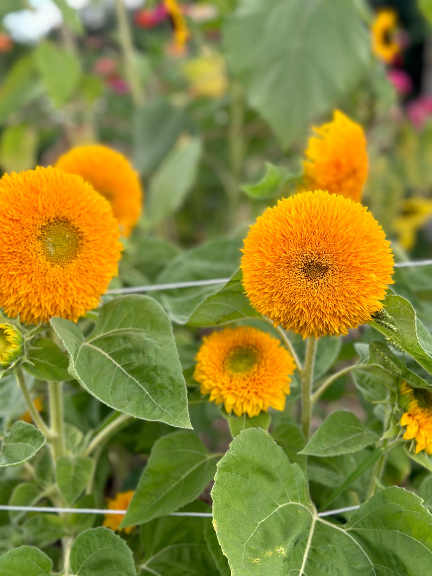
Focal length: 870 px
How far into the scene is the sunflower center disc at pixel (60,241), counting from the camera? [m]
0.708 m.

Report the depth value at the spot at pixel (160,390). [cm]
69.4 cm.

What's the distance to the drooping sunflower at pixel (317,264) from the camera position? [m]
0.654 m.

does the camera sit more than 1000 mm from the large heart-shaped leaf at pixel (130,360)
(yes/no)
No.

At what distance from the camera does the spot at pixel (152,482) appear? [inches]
30.0 in.

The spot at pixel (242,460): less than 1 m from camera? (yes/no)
Yes.

